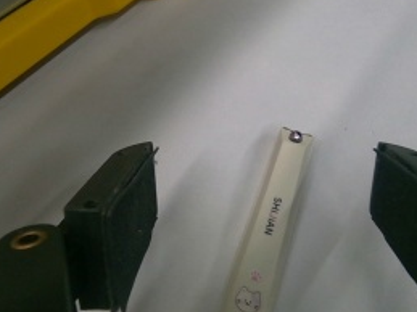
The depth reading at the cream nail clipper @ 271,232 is 106 mm.
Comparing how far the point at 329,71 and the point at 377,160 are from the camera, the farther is the point at 329,71.
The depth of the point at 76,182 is 126 mm.
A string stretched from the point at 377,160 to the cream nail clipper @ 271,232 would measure 37 mm.
